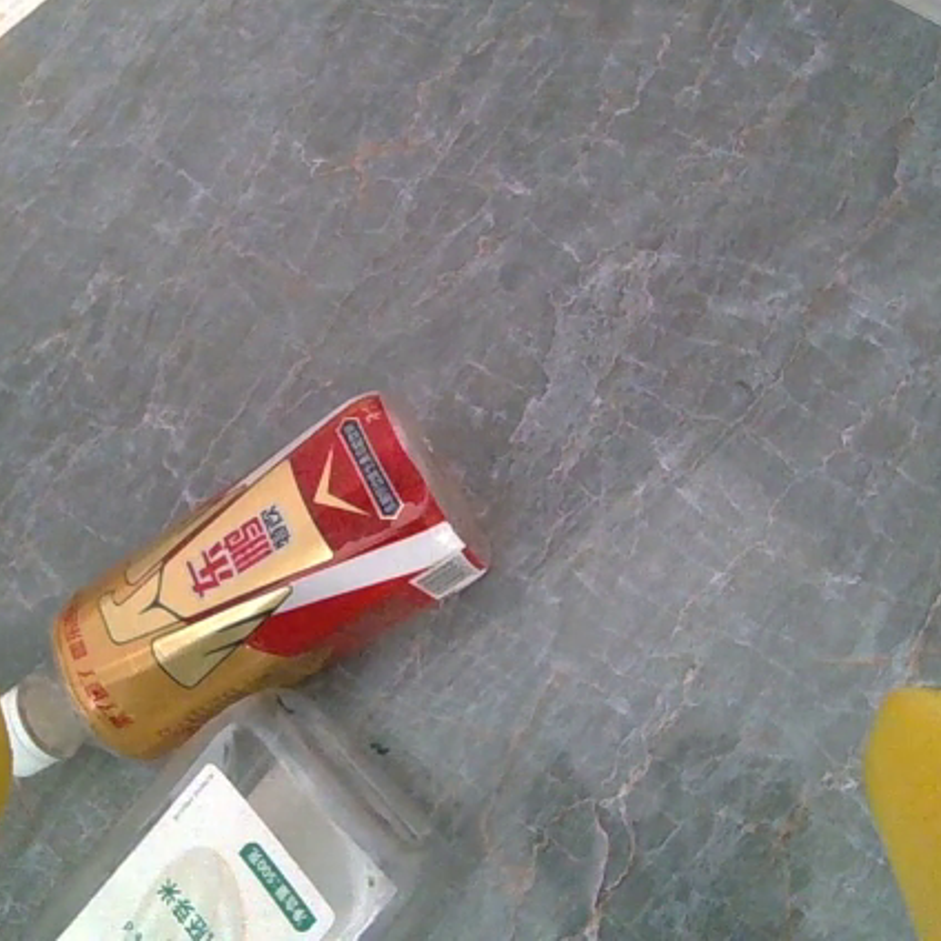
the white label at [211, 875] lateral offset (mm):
left by 66
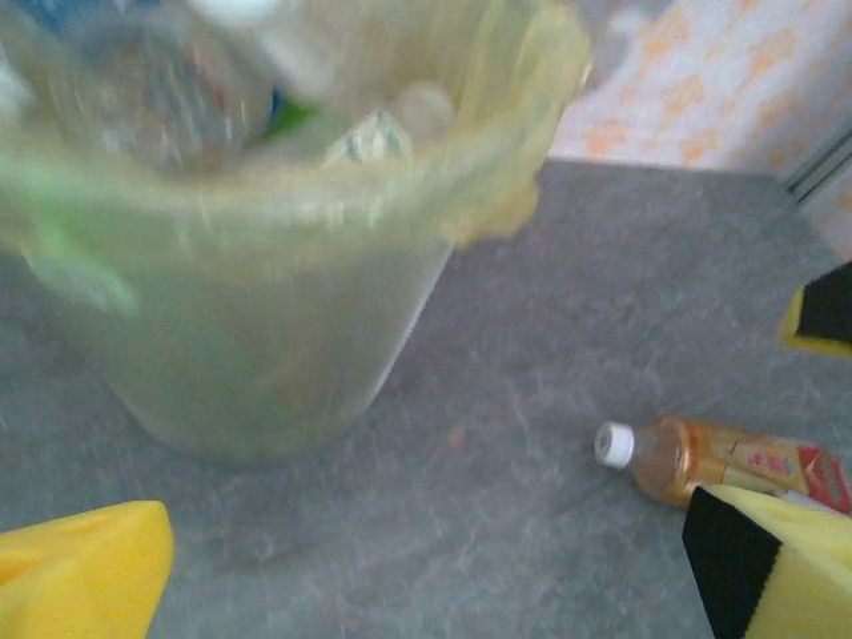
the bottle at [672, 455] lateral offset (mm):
right by 181
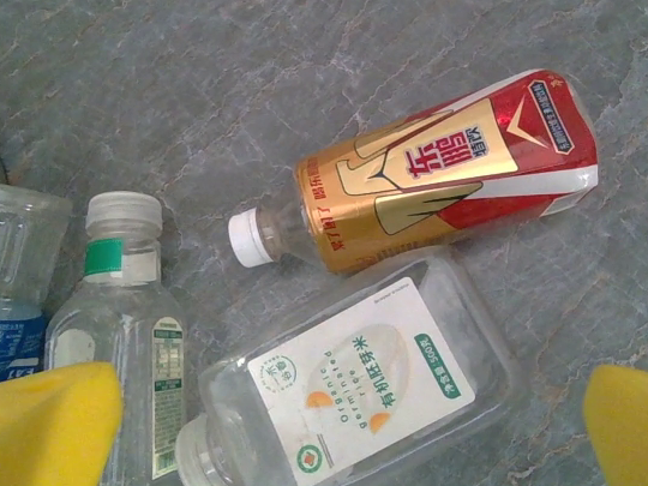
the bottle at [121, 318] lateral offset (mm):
left by 115
